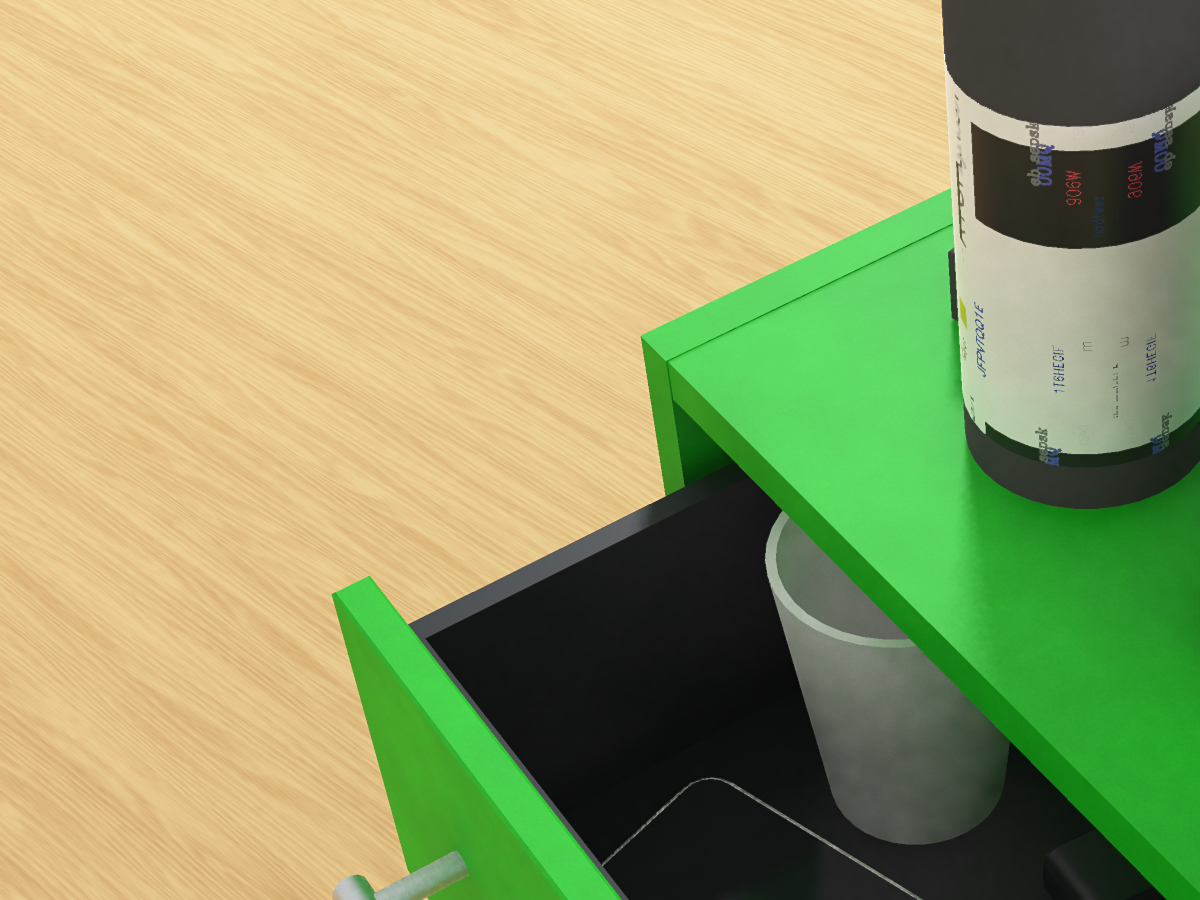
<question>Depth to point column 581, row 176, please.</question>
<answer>~135.6 centimetres</answer>
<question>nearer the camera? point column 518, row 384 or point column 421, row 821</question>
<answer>Point column 421, row 821</answer>
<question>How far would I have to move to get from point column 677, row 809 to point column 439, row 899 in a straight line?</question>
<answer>~7.7 centimetres</answer>
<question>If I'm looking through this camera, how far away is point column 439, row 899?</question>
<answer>~81.6 centimetres</answer>
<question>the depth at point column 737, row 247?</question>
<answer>~129.9 centimetres</answer>
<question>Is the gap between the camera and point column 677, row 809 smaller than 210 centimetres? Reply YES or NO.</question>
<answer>YES</answer>
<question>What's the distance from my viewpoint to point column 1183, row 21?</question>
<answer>~63.0 centimetres</answer>
